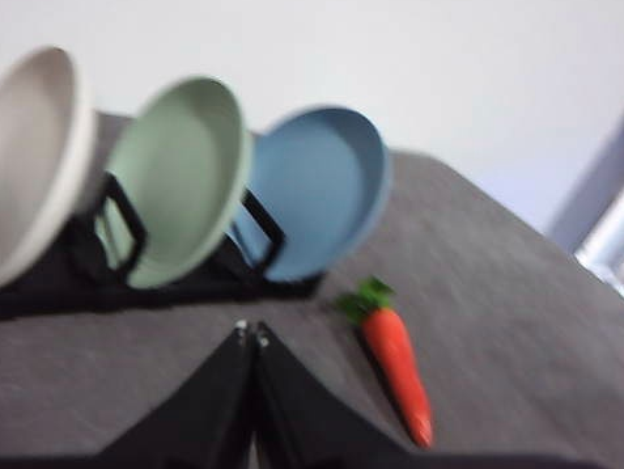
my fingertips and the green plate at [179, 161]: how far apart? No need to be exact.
44 cm
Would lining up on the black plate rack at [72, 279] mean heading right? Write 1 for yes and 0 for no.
0
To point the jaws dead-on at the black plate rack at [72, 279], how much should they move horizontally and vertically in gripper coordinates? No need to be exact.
16 cm to the left, then 16 cm down
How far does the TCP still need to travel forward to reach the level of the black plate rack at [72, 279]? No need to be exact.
35 cm
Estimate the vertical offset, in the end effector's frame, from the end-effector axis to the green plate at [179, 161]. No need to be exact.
7 cm down
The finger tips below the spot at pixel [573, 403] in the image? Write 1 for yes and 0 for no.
0
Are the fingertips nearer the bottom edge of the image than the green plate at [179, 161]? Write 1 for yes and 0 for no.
1
